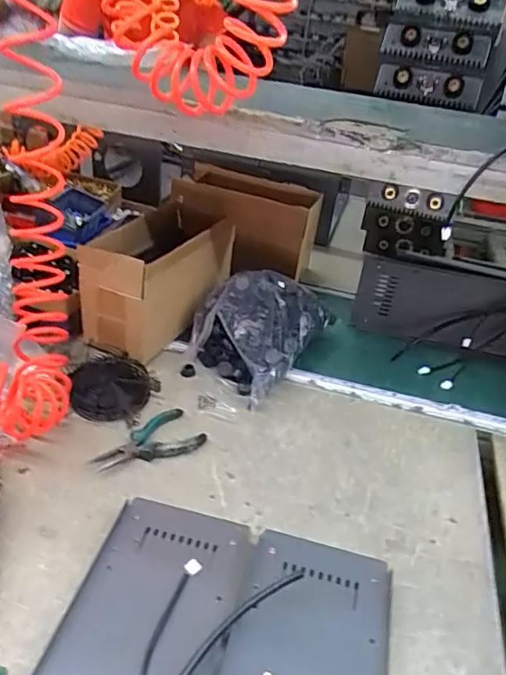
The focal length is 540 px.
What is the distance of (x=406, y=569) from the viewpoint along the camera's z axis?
63.8cm

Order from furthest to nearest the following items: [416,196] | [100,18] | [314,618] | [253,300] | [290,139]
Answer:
[100,18], [416,196], [253,300], [290,139], [314,618]

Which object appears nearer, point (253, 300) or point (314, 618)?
point (314, 618)

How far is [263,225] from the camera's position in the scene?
3.978ft

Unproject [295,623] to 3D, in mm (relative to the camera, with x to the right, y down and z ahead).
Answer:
(43, 290, 552)

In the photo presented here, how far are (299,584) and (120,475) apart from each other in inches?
10.67

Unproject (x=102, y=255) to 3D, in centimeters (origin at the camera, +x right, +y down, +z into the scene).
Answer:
(-24.2, -13.2, 87.9)

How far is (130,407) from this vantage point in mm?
823

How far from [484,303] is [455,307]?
0.175 ft

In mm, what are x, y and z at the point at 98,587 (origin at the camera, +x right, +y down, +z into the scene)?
(-164, 266, 581)

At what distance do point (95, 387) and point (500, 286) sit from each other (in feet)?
2.44

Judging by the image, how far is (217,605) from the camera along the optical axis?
1.868 feet

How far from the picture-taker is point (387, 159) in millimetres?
763

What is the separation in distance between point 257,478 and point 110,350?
0.36 meters

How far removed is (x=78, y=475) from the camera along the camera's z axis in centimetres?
71.8

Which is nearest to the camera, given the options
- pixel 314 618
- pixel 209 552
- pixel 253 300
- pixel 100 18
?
pixel 314 618

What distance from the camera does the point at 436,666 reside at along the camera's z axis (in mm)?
550

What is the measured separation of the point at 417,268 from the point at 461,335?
0.504 ft

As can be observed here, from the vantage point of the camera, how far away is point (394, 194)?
50.65 inches

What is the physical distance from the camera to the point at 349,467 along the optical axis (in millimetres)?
770

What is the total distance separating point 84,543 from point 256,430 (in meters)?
0.29

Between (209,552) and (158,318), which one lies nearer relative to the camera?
(209,552)
